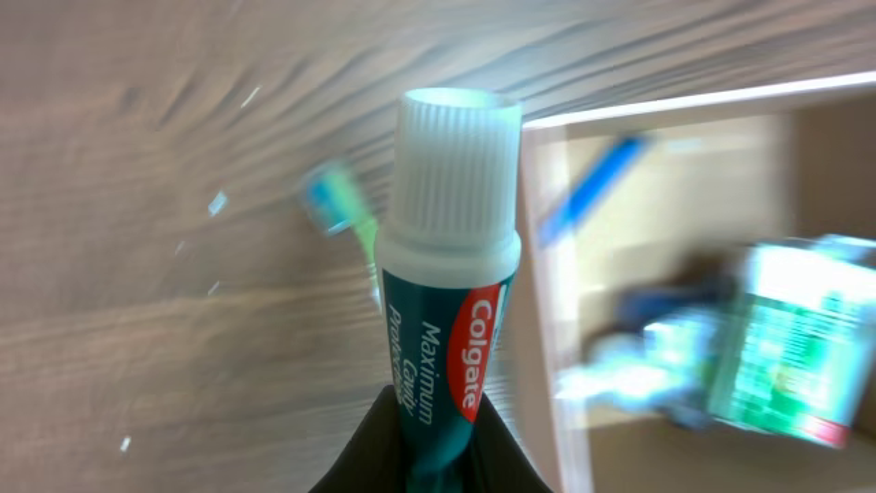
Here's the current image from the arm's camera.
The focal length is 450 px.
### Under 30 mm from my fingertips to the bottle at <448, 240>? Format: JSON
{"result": false}

